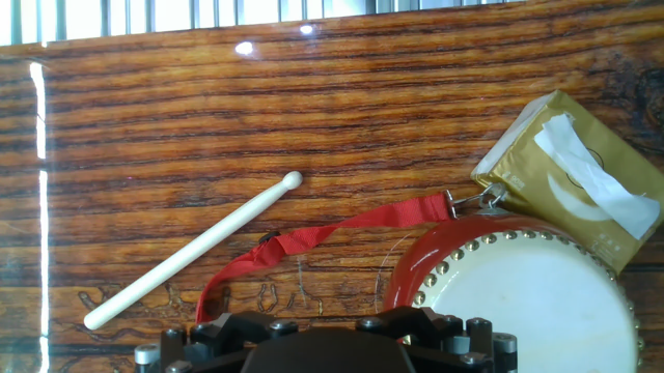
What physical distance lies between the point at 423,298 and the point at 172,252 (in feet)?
0.752

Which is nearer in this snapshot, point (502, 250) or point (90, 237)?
point (502, 250)

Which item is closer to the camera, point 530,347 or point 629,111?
point 530,347

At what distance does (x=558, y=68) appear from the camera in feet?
1.386

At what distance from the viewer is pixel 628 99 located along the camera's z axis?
42.3 centimetres

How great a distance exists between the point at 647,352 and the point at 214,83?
45.7 cm

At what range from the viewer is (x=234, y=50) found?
1.371ft

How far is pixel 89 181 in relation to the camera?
41.6 centimetres

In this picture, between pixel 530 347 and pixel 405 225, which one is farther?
pixel 405 225

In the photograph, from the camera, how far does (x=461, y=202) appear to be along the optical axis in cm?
41.4

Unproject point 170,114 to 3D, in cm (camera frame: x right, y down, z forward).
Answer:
(-14.6, -6.0, 41.7)

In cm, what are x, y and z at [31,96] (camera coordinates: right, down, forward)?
(-26.8, -7.5, 41.5)

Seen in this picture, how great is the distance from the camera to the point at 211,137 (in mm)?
418

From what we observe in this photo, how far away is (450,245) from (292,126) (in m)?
0.176

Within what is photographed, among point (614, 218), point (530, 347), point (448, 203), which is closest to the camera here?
point (530, 347)

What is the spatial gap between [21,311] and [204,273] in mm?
165

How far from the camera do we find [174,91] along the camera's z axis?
1.368ft

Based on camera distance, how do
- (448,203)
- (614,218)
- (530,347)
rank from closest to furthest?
1. (530,347)
2. (614,218)
3. (448,203)

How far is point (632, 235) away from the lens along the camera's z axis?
1.189 feet

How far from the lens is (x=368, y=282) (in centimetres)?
41.9

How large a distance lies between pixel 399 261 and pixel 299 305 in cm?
10.3

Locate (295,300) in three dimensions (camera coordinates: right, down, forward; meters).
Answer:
(-0.036, 0.106, 0.419)

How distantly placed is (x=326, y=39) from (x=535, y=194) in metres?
0.220
